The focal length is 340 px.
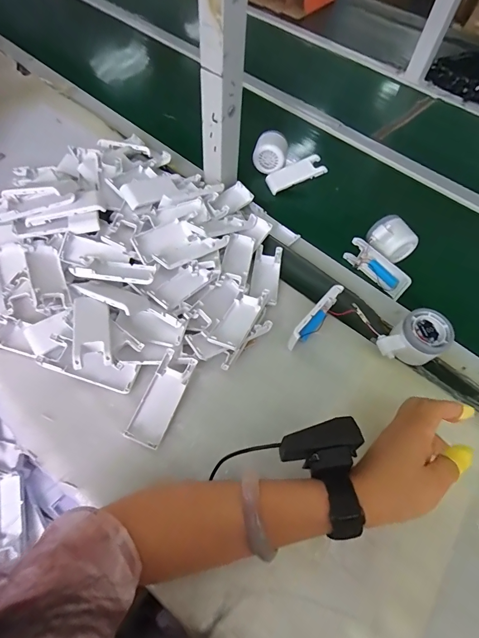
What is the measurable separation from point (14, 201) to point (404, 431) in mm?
536

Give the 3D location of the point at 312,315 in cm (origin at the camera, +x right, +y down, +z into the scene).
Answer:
(9.1, -0.4, 42.7)

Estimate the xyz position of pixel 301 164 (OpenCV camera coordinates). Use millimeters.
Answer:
(111, -277, 618)

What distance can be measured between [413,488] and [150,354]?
0.299 metres

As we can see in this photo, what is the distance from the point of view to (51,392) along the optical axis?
1.271ft

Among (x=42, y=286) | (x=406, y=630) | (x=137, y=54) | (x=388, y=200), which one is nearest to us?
(x=406, y=630)

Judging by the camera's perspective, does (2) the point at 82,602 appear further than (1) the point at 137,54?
No

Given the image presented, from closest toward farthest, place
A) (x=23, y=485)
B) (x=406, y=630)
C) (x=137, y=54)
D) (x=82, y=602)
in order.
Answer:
(x=82, y=602), (x=406, y=630), (x=23, y=485), (x=137, y=54)

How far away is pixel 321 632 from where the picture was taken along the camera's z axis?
0.304m

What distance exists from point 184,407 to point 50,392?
152 millimetres

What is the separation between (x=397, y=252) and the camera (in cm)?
51.6

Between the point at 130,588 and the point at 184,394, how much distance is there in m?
0.183

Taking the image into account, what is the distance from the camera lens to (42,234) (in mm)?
461

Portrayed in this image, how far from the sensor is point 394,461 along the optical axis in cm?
28.5

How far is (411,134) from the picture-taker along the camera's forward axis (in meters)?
0.902

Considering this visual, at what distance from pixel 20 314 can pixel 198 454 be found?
0.292 m

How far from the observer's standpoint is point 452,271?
785 mm

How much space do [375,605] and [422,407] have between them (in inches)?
7.14

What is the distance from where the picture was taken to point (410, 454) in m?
0.284

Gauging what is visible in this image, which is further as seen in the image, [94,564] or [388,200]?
[388,200]

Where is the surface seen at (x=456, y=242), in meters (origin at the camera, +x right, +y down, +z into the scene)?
(0.483, -0.171, 0.766)

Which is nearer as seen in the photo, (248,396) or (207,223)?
(248,396)

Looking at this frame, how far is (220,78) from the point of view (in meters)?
0.437
